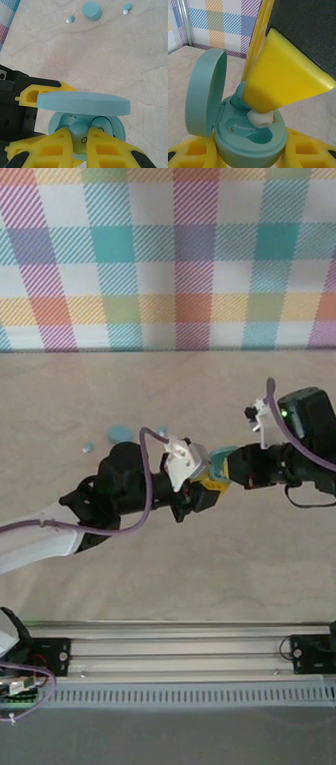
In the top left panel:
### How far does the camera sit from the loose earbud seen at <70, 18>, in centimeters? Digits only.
43.5

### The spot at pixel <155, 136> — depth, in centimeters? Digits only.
28.3

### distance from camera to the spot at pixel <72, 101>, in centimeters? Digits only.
7.1

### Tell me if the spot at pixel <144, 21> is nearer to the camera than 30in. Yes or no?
yes

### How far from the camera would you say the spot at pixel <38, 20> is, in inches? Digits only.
20.9

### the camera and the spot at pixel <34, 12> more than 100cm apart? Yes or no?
no

